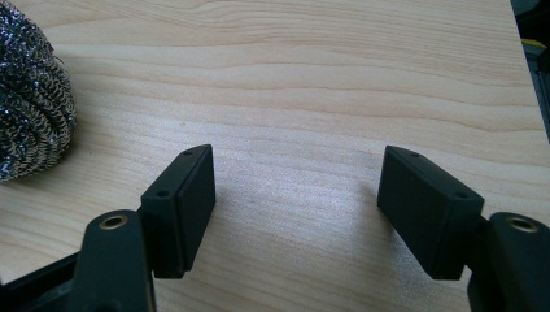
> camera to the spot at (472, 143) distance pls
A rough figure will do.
12 cm
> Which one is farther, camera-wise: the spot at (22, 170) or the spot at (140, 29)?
the spot at (140, 29)
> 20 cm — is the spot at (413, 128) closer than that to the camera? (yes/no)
yes
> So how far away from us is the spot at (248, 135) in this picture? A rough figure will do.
12 cm
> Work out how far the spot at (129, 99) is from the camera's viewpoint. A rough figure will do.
13 cm
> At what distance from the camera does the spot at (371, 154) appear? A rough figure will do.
12 cm
